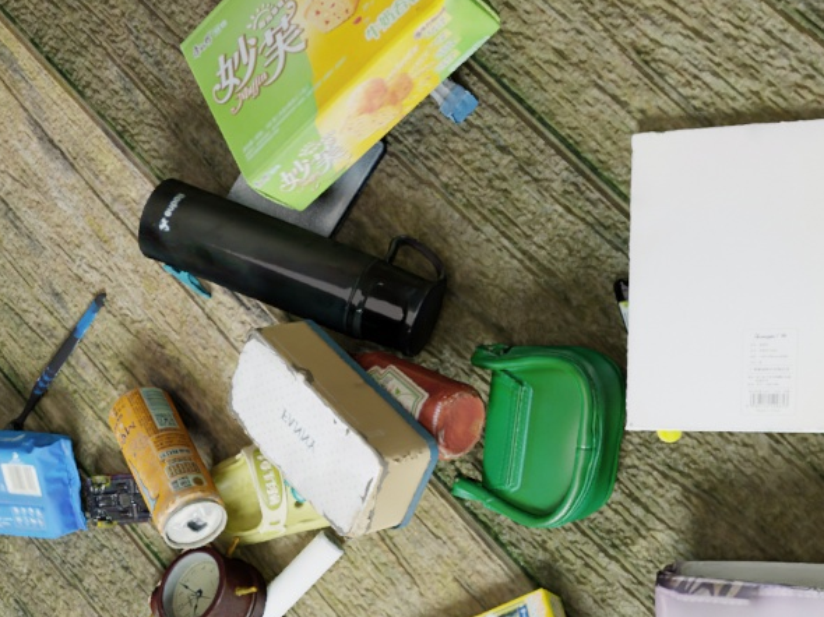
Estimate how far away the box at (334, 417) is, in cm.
93.4
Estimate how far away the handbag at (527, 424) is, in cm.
93.7
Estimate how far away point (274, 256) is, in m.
0.974
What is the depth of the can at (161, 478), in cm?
107.4
